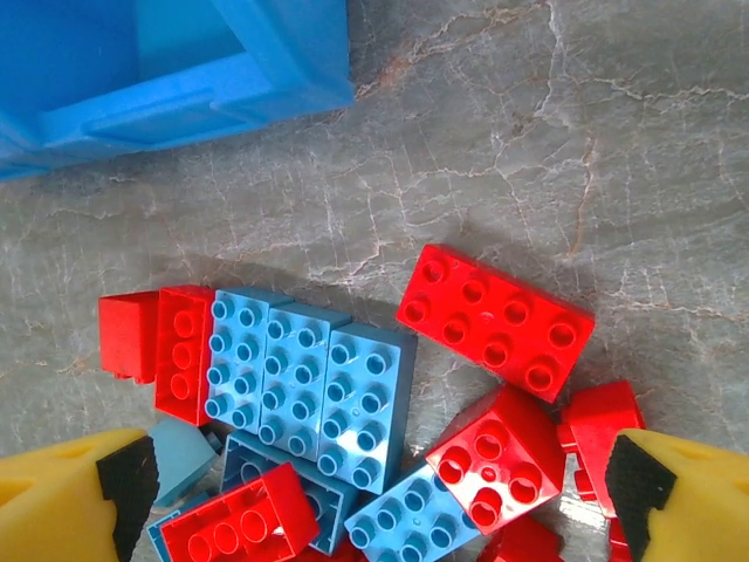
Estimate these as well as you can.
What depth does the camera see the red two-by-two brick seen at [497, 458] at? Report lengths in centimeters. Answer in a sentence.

Relative to the camera, the red two-by-two brick seen at [497, 458] sits at a depth of 14.5 cm.

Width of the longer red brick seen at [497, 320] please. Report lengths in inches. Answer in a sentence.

The longer red brick seen at [497, 320] is approximately 1.3 in in width.

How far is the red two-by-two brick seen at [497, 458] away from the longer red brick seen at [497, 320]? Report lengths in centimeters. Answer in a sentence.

The Euclidean distance from the red two-by-two brick seen at [497, 458] to the longer red brick seen at [497, 320] measures 4.5 cm.

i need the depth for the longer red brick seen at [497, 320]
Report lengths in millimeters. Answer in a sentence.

The estimated depth of the longer red brick seen at [497, 320] from the camera is 159 mm.

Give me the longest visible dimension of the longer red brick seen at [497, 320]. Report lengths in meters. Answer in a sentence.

In real life, the longer red brick seen at [497, 320] is about 0.063 m long.

